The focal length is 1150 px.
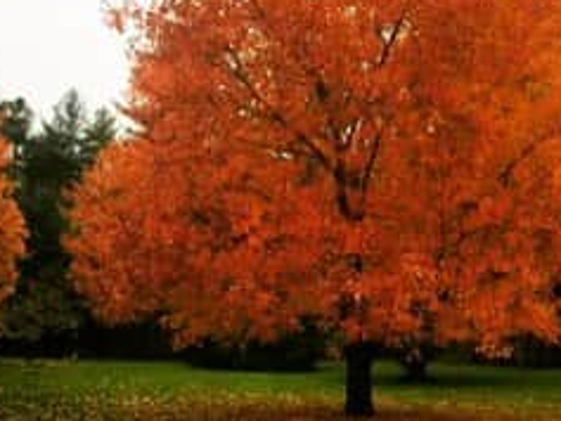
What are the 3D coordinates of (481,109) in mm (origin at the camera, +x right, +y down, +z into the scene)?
(4300, -2149, 24376)

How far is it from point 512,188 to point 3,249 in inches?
527

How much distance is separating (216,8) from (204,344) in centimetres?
3377

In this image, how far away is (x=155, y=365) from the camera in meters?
57.6

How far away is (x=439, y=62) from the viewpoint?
24026 mm

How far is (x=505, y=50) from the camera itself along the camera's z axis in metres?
24.2

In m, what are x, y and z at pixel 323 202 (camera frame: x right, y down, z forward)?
(0.89, -0.17, 23.85)

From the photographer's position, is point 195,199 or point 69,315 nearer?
point 195,199

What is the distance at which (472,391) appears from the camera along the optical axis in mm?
40259

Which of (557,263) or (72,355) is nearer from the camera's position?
(557,263)

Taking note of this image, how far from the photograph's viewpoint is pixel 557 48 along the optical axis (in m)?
27.1

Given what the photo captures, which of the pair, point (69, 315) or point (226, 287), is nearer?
point (226, 287)

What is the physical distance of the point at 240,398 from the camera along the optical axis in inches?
1357

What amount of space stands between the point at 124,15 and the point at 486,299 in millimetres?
10062

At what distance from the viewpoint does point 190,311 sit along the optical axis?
88.0 feet

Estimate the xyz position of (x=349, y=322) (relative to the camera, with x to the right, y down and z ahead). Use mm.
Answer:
(1398, 2274, 23382)

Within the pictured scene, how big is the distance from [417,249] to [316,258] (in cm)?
218

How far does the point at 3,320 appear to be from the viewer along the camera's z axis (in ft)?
202

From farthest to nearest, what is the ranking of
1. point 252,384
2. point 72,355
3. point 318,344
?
point 72,355 → point 318,344 → point 252,384

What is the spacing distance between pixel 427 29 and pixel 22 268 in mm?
47371

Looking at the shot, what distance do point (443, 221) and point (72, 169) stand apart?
50.9 m

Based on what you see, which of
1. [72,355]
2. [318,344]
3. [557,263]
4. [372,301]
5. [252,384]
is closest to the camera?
[372,301]

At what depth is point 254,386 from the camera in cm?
4067
